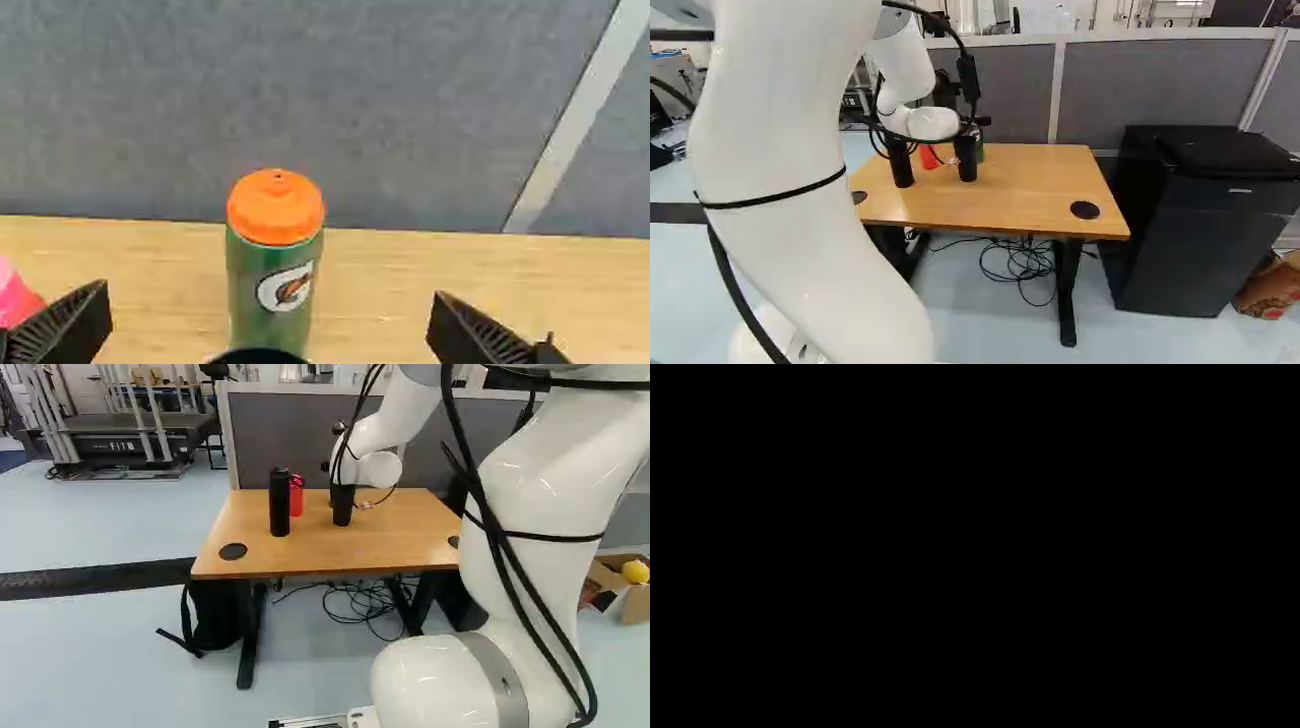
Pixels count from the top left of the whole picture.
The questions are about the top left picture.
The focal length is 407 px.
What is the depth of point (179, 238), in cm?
54.2
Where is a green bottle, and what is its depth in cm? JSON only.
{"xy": [256, 274], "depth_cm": 29.4}
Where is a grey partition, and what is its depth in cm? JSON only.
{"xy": [221, 2], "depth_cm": 41.0}
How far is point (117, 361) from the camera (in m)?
0.405
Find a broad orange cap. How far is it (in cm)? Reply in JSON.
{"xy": [276, 207], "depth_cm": 27.6}
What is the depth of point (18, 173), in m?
0.545
